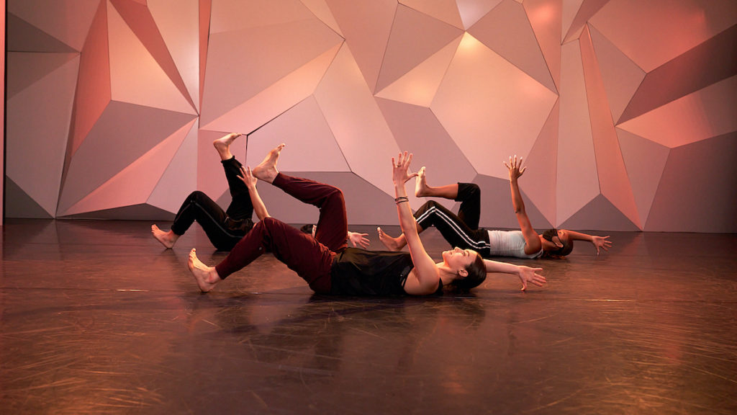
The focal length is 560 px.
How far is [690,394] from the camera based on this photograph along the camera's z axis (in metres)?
1.65

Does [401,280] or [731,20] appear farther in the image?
[731,20]

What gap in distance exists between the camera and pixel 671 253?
5309 mm

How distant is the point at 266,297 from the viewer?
9.46 feet

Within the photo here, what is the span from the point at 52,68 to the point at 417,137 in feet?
17.5

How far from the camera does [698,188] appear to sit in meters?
8.45

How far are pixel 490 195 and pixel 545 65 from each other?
82.9 inches

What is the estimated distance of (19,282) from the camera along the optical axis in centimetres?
304

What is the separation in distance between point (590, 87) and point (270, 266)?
6394 mm

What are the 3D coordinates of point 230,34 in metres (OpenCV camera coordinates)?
(-2.02, -2.53, 8.28)

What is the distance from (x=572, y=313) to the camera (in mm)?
2678

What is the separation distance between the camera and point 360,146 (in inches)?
335

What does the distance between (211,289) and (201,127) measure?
18.7ft

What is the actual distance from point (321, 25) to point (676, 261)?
5937 millimetres

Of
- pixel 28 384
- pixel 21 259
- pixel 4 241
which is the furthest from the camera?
pixel 4 241

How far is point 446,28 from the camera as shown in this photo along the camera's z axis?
8523 mm

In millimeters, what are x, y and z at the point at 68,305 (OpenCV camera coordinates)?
(-1354, 440, 2547)

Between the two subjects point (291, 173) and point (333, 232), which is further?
point (291, 173)

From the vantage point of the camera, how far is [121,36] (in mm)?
8008

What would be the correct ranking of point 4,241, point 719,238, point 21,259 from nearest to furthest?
point 21,259, point 4,241, point 719,238

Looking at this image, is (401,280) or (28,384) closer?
(28,384)

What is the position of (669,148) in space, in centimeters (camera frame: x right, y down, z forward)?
(447, -87, 837)

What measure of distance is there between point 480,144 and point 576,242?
2.58 meters
